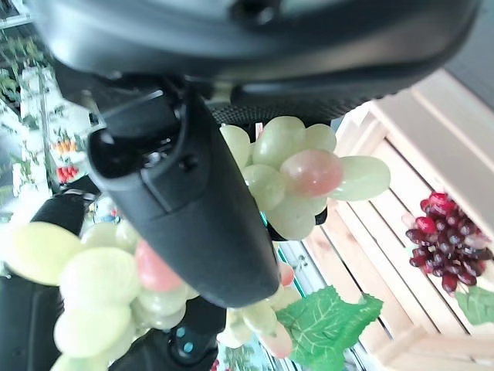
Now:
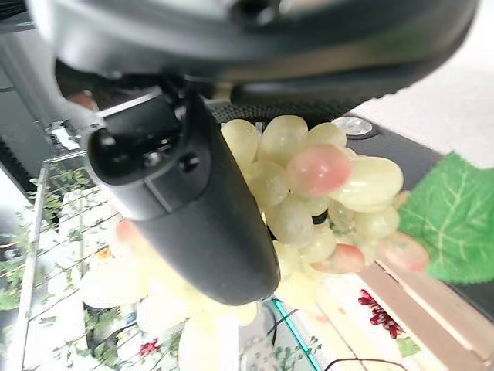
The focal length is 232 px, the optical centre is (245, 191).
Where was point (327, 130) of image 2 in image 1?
moved
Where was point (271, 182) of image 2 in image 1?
moved
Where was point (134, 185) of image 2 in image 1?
moved
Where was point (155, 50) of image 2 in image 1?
on the gripper
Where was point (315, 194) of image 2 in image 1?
moved
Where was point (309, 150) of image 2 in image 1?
moved
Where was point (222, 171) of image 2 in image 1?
on the gripper
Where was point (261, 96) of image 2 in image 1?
on the gripper
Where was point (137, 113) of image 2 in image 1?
on the gripper
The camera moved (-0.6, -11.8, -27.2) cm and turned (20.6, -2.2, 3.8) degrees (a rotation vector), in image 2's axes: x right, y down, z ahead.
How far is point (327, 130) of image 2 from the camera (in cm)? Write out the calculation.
Match in image 1: it moved, so can't triangulate
Depth ≈ 10.4 cm
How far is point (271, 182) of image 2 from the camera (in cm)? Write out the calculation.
Match in image 1: it moved, so can't triangulate
Depth ≈ 9.5 cm
